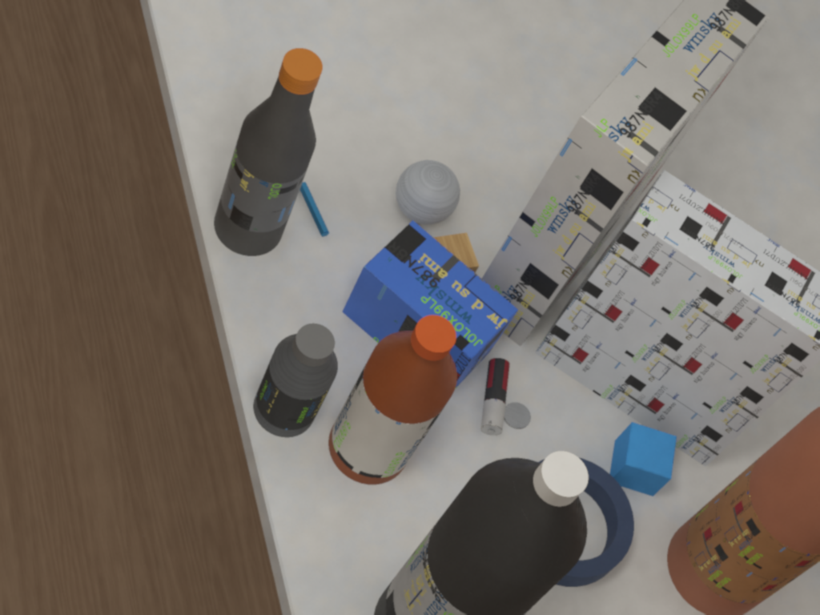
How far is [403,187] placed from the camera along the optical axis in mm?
1369

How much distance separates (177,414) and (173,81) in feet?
2.593

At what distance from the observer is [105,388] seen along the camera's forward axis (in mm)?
2103

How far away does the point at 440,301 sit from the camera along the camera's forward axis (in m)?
1.276

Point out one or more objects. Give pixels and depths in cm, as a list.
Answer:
- bottle (395, 402): 114.9 cm

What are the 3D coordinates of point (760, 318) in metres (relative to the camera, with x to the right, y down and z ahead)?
(0.263, 0.008, 1.187)

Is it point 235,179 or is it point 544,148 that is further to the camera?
point 544,148

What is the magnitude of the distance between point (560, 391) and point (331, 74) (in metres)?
0.364

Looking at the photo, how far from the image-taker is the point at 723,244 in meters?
1.193

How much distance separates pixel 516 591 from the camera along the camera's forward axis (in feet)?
3.345

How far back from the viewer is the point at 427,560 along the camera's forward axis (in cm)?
108.3

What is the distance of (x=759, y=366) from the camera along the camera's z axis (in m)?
1.228

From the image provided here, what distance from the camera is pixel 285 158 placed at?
1.222 m

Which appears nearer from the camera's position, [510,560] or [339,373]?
[510,560]

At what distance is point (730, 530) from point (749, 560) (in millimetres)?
27

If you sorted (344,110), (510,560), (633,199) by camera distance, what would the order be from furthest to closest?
(344,110), (633,199), (510,560)

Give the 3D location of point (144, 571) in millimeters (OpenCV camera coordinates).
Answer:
(-336, 334, 1998)

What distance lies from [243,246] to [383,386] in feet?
0.797
